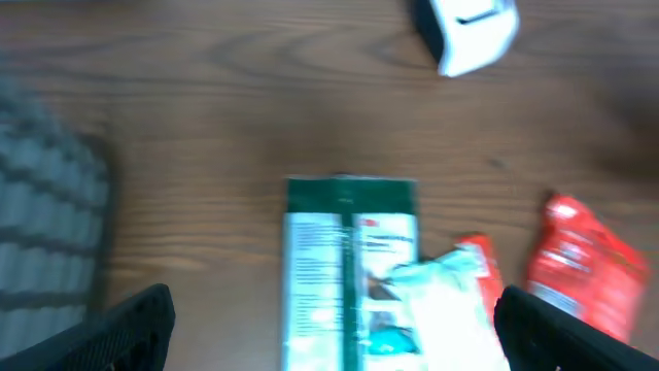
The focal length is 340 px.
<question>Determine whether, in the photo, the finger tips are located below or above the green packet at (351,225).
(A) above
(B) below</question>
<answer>B</answer>
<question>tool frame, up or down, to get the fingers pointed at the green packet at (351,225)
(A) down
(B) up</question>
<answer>A</answer>
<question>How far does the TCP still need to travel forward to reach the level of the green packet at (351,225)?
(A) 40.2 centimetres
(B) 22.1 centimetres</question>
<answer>B</answer>
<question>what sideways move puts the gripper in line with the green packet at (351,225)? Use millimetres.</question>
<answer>right: 20 millimetres</answer>
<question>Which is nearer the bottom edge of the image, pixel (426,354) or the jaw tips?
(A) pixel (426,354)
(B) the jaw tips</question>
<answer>A</answer>
